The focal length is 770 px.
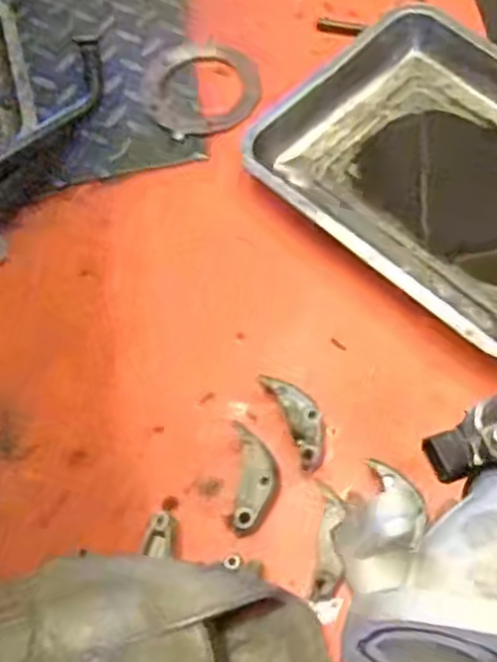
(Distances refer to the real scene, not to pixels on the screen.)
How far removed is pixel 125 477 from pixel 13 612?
143mm

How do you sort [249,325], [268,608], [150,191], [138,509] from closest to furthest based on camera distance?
[268,608] < [138,509] < [249,325] < [150,191]

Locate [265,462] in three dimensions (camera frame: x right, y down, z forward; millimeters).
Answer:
(15, 105, 611)

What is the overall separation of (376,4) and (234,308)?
401 millimetres

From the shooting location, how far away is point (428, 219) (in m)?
0.705

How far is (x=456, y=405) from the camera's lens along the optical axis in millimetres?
611

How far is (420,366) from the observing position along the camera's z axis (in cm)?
64.4

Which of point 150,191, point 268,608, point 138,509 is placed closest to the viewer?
point 268,608

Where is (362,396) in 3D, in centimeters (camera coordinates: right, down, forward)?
(9.8, 5.6, 64.5)

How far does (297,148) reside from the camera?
771 millimetres

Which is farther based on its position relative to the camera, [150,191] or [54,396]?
[150,191]

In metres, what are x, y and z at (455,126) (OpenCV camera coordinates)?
(0.204, -0.198, 0.752)

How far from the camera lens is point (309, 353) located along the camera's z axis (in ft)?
2.223

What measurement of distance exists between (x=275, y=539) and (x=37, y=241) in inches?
14.89

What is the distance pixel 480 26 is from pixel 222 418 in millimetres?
533

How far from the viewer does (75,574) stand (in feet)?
1.863

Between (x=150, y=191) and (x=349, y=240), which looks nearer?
(x=349, y=240)

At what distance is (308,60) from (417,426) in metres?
0.422

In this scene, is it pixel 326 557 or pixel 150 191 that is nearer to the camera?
pixel 326 557

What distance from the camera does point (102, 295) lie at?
29.61 inches

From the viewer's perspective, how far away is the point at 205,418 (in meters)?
0.667

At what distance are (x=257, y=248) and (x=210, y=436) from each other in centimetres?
18.9

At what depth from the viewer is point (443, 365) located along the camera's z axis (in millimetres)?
638
